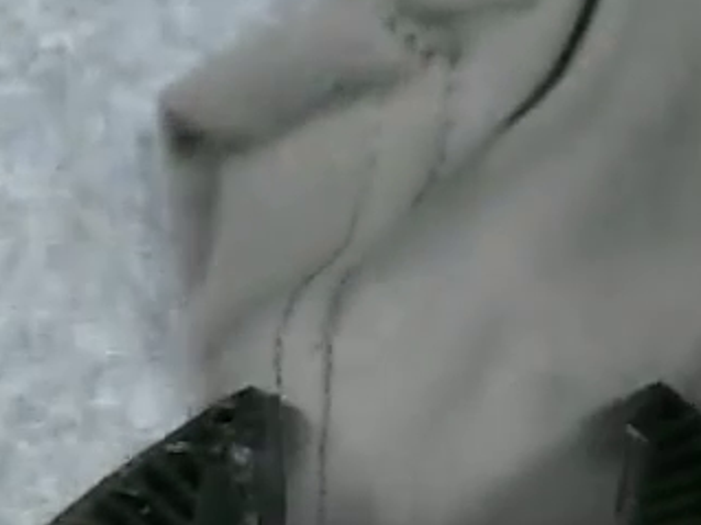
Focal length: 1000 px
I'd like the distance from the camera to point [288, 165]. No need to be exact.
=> 11 cm or so.
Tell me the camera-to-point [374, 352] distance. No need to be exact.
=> Around 12 cm.
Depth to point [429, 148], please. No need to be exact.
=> I'd estimate 11 cm.
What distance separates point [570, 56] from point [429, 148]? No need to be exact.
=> Just about 2 cm.
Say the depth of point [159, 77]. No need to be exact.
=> Close to 11 cm.
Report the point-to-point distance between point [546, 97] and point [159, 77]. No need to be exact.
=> Looks like 4 cm.
